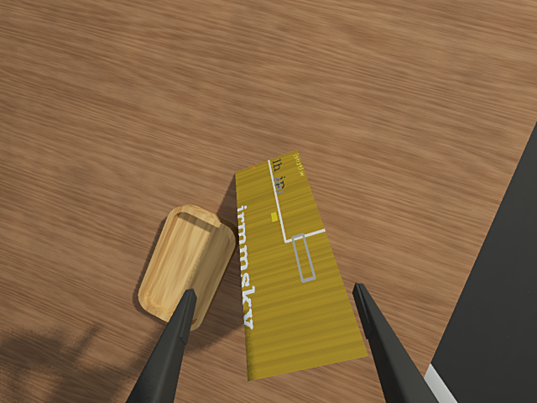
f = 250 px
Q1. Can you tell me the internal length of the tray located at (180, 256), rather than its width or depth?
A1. Roughly 0.12m.

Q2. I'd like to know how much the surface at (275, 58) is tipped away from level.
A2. Roughly 0 deg.

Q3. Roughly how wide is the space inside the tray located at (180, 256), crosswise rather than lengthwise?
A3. Roughly 0.07m.

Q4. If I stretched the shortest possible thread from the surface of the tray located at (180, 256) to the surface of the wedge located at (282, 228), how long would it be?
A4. Roughly 0.02m.

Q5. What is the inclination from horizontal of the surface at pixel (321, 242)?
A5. Roughly 45 deg.

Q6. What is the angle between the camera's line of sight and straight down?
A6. Roughly 10 deg.

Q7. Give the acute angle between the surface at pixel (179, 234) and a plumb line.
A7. Roughly 90 deg.

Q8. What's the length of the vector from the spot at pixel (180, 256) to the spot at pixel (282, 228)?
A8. Roughly 0.14m.

